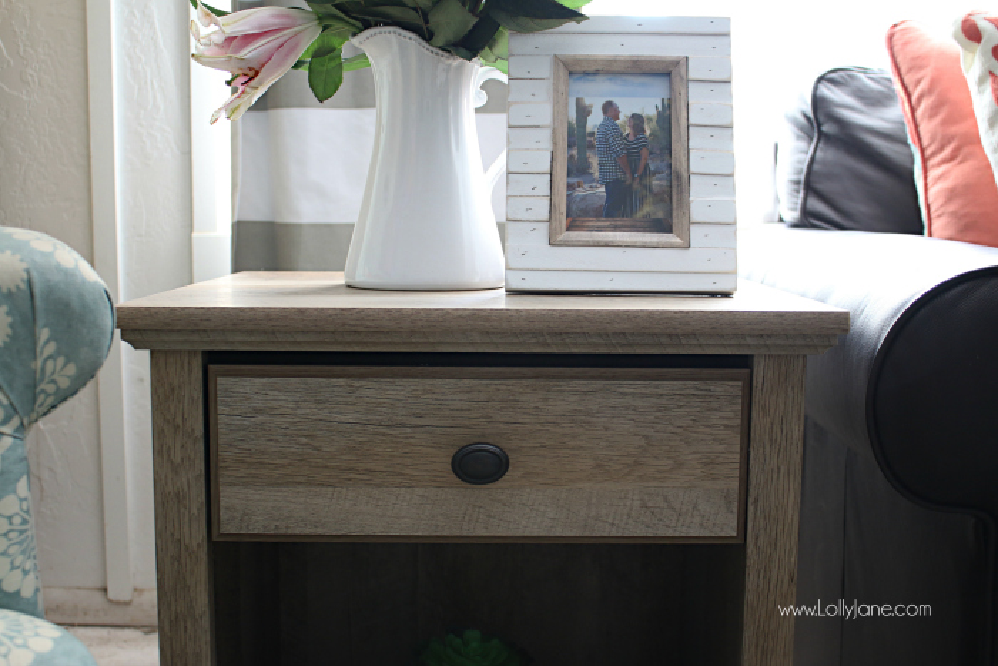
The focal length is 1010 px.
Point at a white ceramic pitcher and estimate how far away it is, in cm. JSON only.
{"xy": [427, 173], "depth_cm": 88.1}
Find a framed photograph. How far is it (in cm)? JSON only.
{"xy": [620, 157], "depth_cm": 84.7}
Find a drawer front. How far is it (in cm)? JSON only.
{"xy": [441, 412], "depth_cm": 76.1}
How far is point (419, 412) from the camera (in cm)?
76.0
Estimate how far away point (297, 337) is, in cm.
74.5
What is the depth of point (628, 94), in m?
0.85
